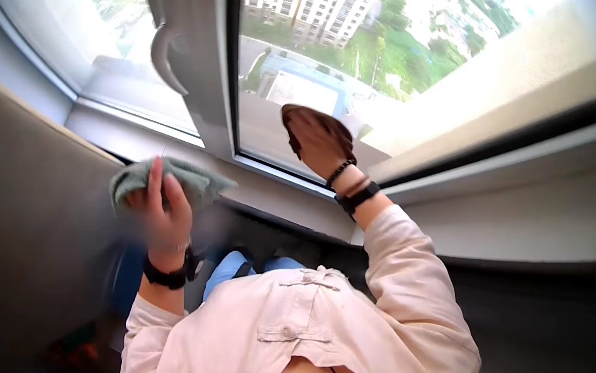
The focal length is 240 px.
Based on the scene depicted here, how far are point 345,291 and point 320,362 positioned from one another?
107mm

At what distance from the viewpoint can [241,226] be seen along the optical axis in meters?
1.17

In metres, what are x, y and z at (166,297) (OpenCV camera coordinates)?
(-0.190, 0.157, 0.276)

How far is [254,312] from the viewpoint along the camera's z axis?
222 mm

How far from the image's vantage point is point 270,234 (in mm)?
1185

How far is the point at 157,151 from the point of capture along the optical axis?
0.74 m

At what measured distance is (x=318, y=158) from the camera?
41.4cm

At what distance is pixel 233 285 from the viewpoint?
0.873 ft

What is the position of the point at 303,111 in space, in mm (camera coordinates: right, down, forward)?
(8, -122, 376)

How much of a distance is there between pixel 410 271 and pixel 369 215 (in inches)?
5.11

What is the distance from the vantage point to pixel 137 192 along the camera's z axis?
218 mm

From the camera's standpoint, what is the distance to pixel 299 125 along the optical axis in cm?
39.8

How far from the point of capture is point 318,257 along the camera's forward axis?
1.23 metres

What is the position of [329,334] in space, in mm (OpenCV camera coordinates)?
(31, 145, 199)

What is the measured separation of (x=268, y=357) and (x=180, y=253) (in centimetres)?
18.2
